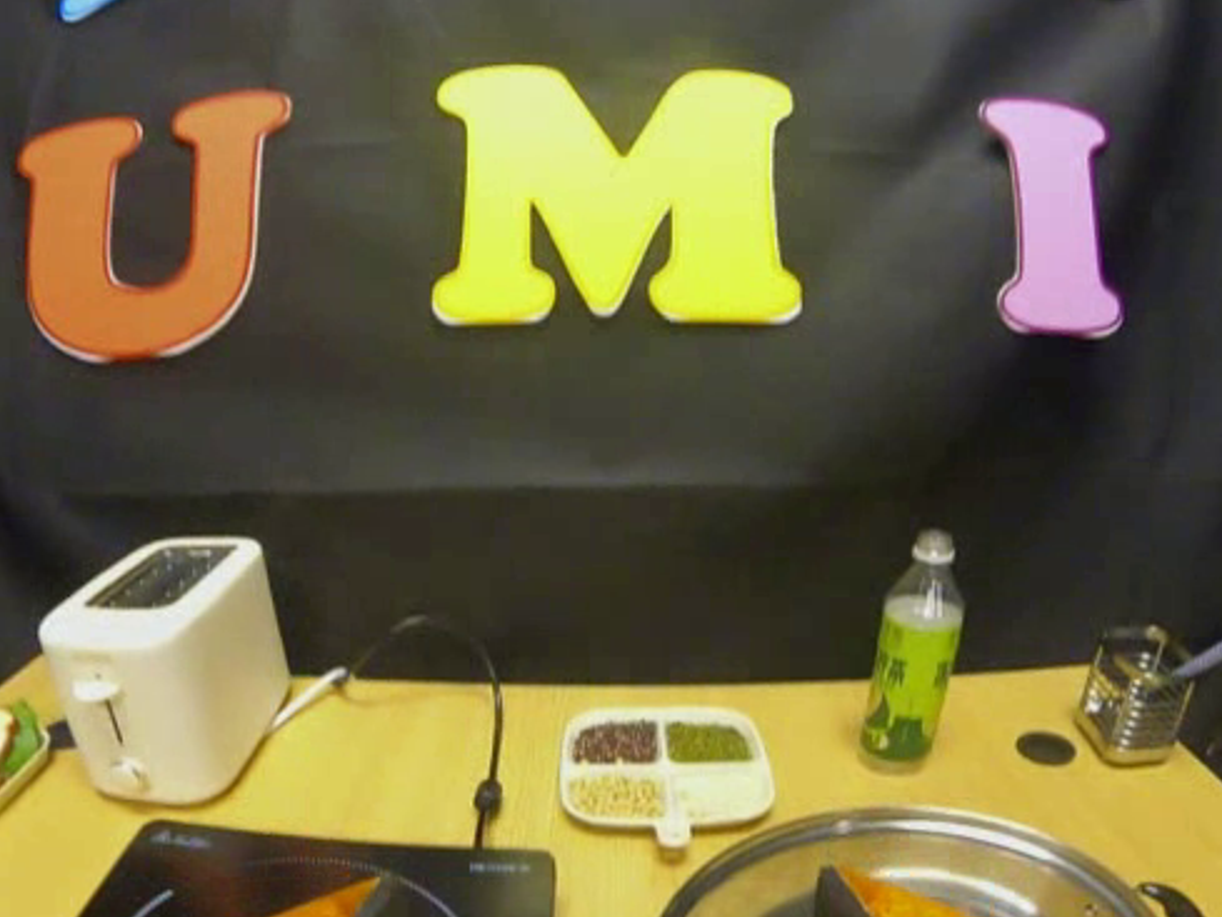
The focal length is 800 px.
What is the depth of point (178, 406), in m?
0.664
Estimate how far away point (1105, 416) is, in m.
0.715
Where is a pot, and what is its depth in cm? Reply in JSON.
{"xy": [968, 858], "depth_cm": 37.3}
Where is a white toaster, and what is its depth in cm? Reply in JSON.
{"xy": [158, 633], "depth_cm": 45.4}
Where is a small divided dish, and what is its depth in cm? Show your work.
Pixel: (658, 758)
Endpoints: (561, 768), (768, 768)
Apparent size = 768 − 561 = 207 px
Actual size ≈ 14.7 cm
Distance = focal length × actual size ÷ apparent size = 800 × 14.7 ÷ 207 = 56.8 cm
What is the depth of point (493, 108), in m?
0.620
